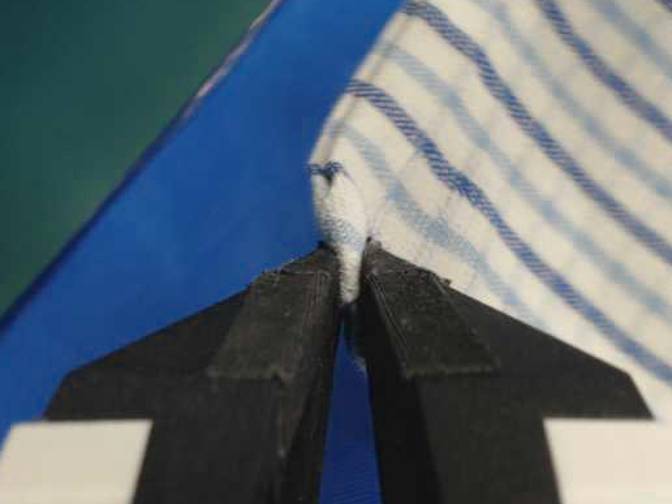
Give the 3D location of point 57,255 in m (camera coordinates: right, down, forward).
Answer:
(-0.091, 0.001, 0.271)

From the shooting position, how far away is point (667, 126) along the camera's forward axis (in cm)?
25.1

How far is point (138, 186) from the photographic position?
283 mm

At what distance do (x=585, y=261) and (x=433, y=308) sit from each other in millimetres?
150

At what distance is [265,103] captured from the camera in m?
0.296

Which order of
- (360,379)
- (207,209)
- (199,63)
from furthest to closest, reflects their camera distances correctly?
(199,63) → (207,209) → (360,379)

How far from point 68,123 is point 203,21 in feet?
0.215

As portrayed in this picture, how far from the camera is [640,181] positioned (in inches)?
9.88

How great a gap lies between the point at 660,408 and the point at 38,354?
0.185 metres

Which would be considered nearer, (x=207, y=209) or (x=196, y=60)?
(x=207, y=209)

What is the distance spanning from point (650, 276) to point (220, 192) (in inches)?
5.48

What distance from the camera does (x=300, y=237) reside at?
269 millimetres

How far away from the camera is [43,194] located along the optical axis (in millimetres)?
282

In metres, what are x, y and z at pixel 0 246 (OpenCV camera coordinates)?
(-0.111, -0.002, 0.273)

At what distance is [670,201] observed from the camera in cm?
25.0

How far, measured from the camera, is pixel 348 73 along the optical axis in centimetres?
30.1

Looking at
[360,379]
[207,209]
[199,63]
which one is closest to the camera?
[360,379]

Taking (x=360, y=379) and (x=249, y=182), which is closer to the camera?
(x=360, y=379)

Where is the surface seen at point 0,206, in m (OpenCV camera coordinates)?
(-0.114, -0.016, 0.281)

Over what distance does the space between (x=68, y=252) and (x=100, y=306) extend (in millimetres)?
24

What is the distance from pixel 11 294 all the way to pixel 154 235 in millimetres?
49

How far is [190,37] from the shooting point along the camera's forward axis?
1.029ft

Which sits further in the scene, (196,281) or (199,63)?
(199,63)
